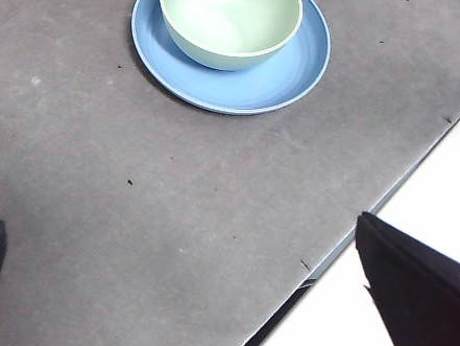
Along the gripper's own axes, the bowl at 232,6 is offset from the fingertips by 5.1 cm to the right, 0.1 cm up and 41.2 cm forward.
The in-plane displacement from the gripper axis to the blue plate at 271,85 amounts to 8.5 cm to the right and 6.4 cm down.
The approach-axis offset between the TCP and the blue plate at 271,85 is 33.6 cm.
